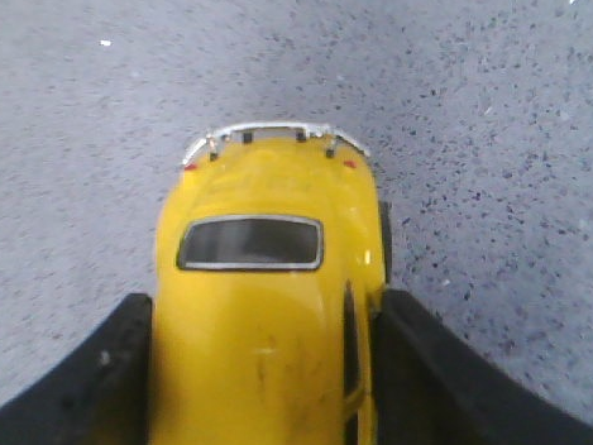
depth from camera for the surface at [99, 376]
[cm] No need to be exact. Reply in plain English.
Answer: The estimated depth of the surface at [99, 376] from the camera is 8 cm.
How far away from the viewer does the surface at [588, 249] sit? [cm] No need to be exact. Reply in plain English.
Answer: Seen from the camera, the surface at [588, 249] lies at a depth of 24 cm.
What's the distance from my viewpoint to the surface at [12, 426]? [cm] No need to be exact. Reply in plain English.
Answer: The z-distance from the camera to the surface at [12, 426] is 7 cm.
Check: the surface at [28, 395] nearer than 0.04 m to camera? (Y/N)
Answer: N.
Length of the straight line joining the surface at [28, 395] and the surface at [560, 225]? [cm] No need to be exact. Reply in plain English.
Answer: In the real scene, the surface at [28, 395] and the surface at [560, 225] are separated by 22 cm, point to point.
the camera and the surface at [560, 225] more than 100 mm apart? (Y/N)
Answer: Y.
